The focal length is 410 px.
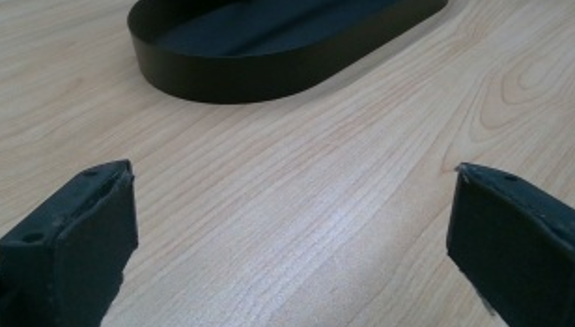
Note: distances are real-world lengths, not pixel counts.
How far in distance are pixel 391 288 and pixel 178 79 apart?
0.540ft

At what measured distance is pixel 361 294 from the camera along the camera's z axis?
149 mm

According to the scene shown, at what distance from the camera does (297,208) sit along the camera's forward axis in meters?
0.179

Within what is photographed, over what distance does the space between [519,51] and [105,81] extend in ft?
0.917

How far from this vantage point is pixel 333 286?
15.0cm

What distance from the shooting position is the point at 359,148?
0.685ft

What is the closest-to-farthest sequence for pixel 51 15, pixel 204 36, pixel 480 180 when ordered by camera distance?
pixel 480 180
pixel 204 36
pixel 51 15

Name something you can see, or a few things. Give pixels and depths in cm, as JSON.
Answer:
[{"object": "tray", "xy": [269, 77], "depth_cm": 23.4}]

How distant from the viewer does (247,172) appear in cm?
19.6

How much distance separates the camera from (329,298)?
0.482 feet

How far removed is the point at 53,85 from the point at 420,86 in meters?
0.238

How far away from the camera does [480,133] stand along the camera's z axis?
0.218 m

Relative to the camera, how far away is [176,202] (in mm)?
181

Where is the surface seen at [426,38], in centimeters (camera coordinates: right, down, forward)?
(10.0, -9.1, 30.1)

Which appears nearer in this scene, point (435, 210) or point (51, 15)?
point (435, 210)

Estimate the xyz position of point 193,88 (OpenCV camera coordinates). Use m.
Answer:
(-0.056, -0.044, 0.237)

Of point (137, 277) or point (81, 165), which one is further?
point (81, 165)

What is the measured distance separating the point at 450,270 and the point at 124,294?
4.82 inches
